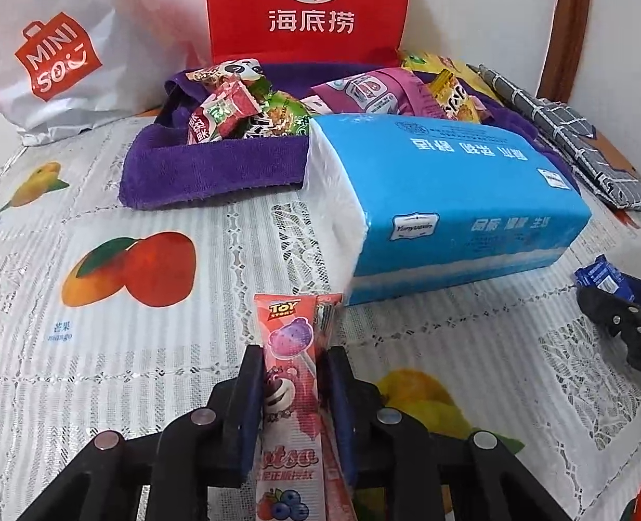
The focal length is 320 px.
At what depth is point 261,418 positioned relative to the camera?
0.09 meters

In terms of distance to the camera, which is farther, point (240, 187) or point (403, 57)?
point (403, 57)

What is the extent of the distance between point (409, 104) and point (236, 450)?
229mm

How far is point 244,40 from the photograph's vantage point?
0.953 feet

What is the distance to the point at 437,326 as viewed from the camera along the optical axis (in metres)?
0.14

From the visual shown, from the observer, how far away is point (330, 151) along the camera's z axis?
5.21 inches

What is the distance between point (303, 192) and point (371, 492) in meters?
0.17

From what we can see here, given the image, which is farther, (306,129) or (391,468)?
(306,129)

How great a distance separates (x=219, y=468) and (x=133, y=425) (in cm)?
6.7

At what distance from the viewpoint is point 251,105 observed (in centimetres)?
17.8

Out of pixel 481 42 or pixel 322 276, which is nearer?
pixel 322 276

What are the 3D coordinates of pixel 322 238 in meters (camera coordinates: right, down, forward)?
(0.001, -0.011, 0.164)

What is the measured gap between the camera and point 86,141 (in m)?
0.25

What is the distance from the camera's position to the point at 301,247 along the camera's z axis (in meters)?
0.17

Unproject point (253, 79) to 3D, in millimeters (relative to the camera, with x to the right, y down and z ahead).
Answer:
(-47, -137, 210)

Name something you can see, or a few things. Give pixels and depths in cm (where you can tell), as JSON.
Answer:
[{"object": "blue tissue pack", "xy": [456, 195], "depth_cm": 11.7}, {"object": "pink lolly packet", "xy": [295, 408], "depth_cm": 9.2}, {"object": "MINISO bag", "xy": [55, 49]}, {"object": "fruit-print tablecloth", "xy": [39, 356], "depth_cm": 10.8}]

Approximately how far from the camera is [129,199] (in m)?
0.17

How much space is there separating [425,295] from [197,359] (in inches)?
4.40
